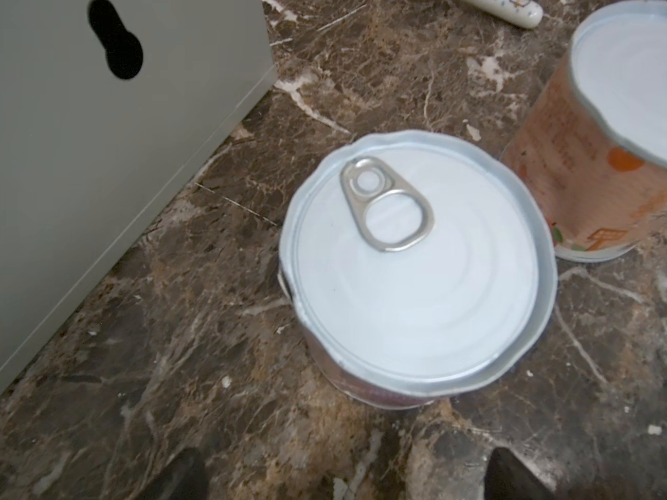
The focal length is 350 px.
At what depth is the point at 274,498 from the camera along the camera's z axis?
12.2cm

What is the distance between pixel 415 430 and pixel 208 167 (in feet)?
0.499

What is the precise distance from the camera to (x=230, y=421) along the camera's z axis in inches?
5.24

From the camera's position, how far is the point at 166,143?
0.157m

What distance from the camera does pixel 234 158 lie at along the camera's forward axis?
0.608 ft

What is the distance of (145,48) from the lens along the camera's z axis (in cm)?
13.1

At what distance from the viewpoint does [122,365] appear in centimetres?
14.3

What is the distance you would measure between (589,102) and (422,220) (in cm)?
7.1

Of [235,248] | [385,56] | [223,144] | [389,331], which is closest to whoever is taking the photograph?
[389,331]

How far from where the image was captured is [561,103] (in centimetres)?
12.3

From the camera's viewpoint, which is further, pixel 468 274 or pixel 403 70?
pixel 403 70

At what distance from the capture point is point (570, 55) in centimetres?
12.1

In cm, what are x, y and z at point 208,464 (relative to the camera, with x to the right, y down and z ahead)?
(-4.7, 7.5, 12.7)

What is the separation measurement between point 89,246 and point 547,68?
0.842 ft

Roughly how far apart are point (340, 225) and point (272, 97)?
0.133 metres

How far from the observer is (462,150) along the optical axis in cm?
10.8

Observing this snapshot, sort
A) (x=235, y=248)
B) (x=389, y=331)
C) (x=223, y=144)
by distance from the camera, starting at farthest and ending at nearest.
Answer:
(x=223, y=144) > (x=235, y=248) > (x=389, y=331)

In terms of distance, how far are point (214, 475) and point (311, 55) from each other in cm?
21.0

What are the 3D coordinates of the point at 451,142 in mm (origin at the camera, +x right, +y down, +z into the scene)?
(37, -31, 109)

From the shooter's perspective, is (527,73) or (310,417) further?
(527,73)

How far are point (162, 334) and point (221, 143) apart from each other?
96mm

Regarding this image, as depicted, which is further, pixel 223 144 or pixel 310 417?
pixel 223 144

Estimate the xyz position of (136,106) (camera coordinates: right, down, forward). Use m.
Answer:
(-0.075, -0.051, 0.138)
